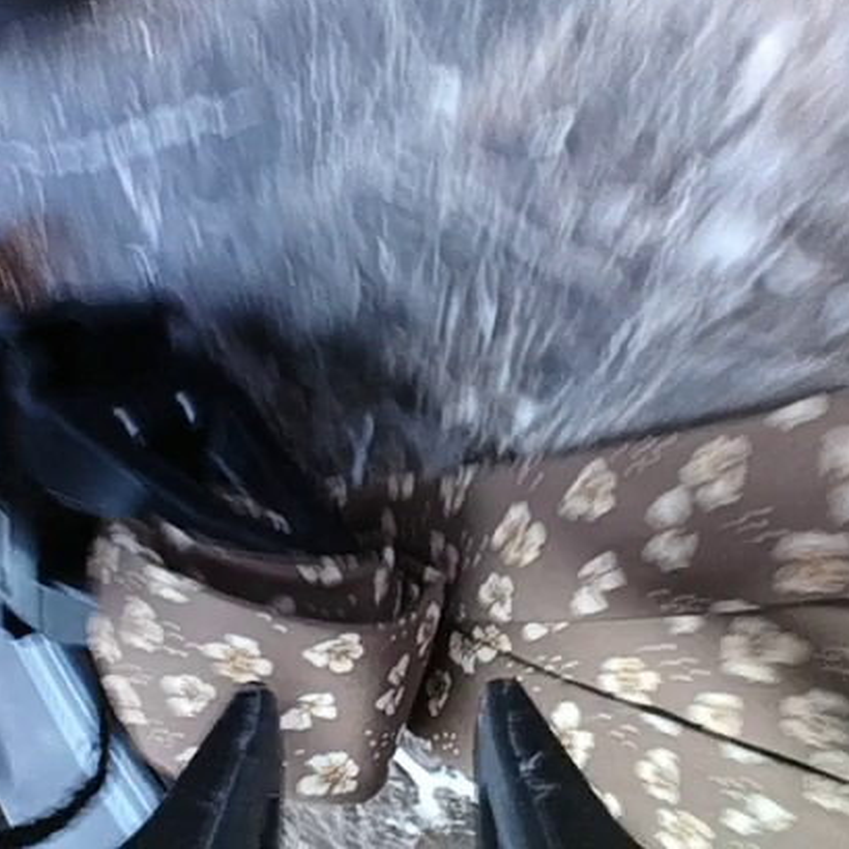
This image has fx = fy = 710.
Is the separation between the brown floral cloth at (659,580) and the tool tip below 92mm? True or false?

true

